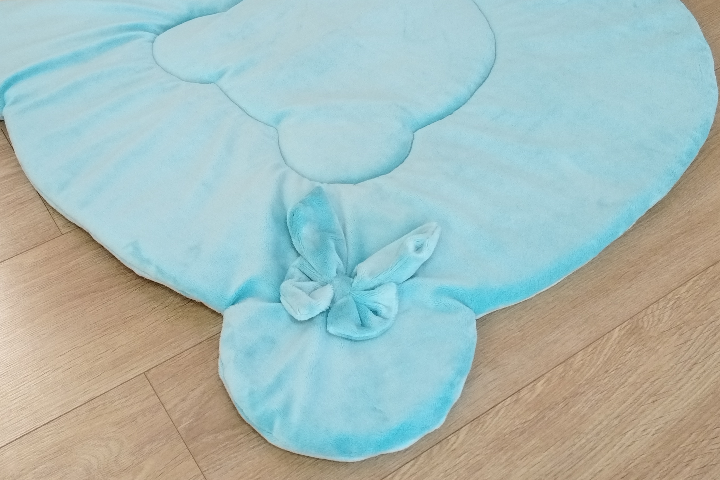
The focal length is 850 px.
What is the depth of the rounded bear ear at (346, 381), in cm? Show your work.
Edges: (218, 370), (475, 344)
True span: about 25.5 cm
Apparent span = sqrt((475 - 218)^2 + (370 - 344)^2) = 258 px
Depth = focal length * true span / apparent span = 850 * 25.5 / 258 = 84.0 cm
